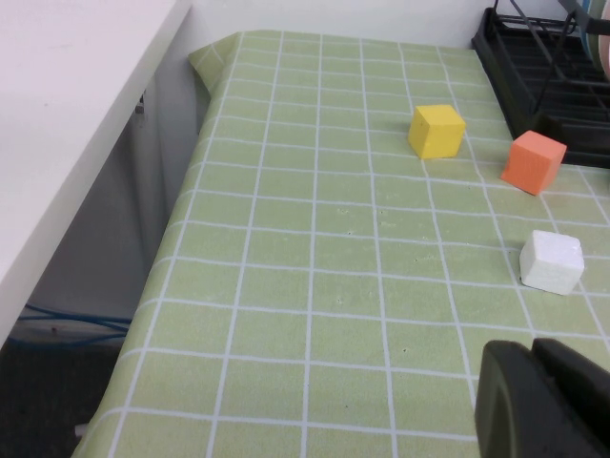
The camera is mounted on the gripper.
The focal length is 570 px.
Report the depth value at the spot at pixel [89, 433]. about 314 millimetres
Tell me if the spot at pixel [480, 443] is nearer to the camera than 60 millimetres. no
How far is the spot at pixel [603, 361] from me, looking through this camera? about 370 millimetres
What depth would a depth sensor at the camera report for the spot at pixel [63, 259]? about 1070 millimetres
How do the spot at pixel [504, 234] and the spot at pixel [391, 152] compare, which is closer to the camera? the spot at pixel [504, 234]
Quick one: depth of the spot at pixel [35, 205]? about 394 millimetres
